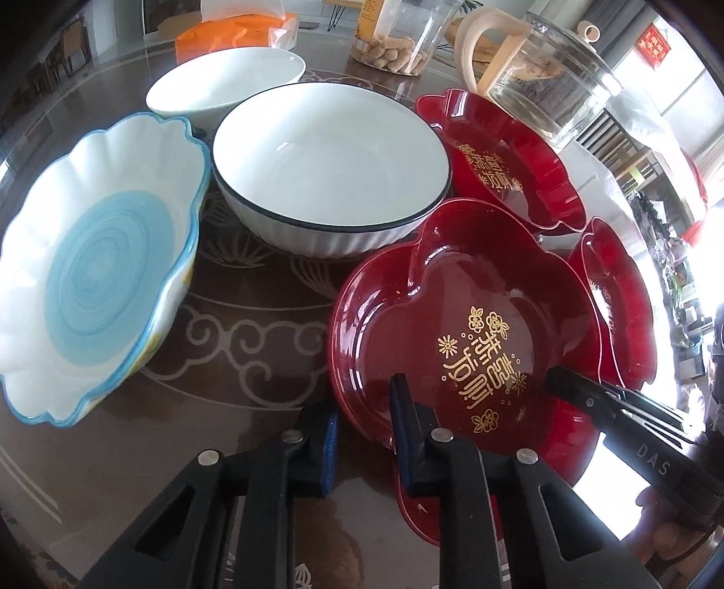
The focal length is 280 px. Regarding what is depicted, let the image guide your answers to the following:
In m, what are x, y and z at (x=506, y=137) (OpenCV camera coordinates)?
(0.146, -0.181, 0.221)

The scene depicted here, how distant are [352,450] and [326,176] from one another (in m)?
0.145

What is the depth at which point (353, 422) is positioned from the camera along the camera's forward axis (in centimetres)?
9.4

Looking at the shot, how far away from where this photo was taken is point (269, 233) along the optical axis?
10.0 cm

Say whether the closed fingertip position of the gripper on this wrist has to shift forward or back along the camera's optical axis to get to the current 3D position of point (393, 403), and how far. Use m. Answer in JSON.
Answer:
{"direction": "back", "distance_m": 0.030}

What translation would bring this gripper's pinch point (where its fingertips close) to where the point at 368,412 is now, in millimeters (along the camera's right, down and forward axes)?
(1, 5, -26)

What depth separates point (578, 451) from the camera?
0.118 metres

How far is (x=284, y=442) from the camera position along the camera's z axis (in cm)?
7.4

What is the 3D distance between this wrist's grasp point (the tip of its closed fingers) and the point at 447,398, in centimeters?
4.5

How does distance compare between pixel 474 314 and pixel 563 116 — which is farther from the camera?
pixel 563 116

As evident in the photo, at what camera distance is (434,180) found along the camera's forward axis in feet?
0.383

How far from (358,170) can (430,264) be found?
2.69 inches

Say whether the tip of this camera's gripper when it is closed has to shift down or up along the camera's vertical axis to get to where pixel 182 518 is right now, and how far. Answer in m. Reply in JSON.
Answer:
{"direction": "down", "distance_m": 0.019}

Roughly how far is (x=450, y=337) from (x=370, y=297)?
0.172 feet

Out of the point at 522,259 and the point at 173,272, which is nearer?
the point at 173,272

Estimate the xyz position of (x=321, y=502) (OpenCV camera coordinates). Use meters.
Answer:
(-0.022, 0.093, 0.112)

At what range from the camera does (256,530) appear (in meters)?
0.042

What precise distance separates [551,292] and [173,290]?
8.27 inches

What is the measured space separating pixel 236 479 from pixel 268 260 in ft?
0.368

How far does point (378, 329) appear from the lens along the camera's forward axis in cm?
14.1

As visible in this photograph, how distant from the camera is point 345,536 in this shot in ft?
0.355

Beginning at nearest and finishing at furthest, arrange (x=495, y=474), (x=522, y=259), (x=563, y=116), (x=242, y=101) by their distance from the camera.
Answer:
(x=495, y=474) < (x=242, y=101) < (x=522, y=259) < (x=563, y=116)

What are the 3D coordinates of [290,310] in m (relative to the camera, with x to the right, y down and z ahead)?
(-0.039, -0.001, 0.139)

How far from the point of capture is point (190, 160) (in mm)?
99

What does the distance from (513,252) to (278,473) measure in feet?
0.554

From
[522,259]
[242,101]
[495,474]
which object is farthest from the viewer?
[522,259]

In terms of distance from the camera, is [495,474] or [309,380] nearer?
[495,474]
